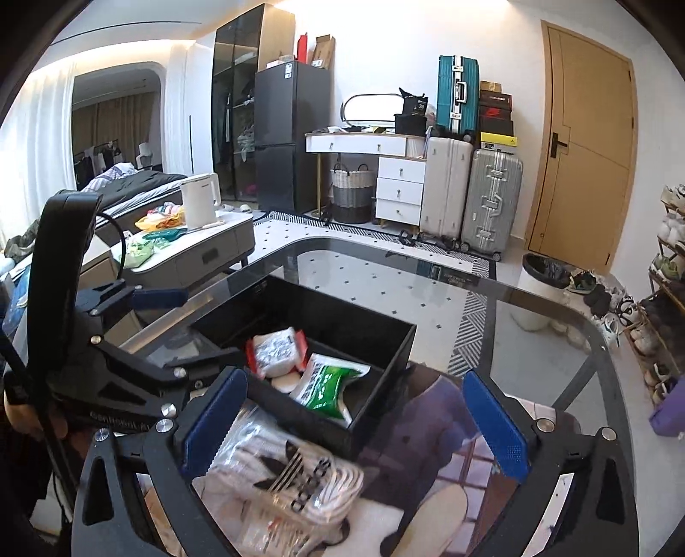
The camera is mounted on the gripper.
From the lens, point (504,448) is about 6.6 cm away.
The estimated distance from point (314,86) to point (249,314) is 240.3 cm.
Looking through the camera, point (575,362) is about 28.3 cm away.
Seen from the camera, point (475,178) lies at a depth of 145.9 cm.
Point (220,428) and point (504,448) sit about 10.0 cm from each other.
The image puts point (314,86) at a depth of 175.5 cm.
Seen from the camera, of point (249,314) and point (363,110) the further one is point (363,110).
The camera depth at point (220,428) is 7.9 cm.
